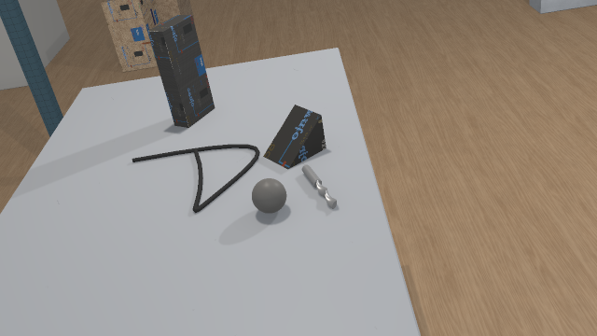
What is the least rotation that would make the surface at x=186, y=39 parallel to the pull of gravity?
~0°
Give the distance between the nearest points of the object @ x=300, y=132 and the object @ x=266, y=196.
~7.5 cm
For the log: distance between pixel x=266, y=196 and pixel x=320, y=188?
~7.9 cm
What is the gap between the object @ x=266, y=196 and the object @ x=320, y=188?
~4.3 cm
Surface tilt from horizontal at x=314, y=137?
~89°
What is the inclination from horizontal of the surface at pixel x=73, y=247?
~0°
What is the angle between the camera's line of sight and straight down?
~59°
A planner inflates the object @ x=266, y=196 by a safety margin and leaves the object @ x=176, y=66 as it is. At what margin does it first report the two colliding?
~27.8 cm
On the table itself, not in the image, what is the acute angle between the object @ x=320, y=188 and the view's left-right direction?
~70°
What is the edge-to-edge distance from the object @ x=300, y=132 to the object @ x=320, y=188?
~2.4 cm
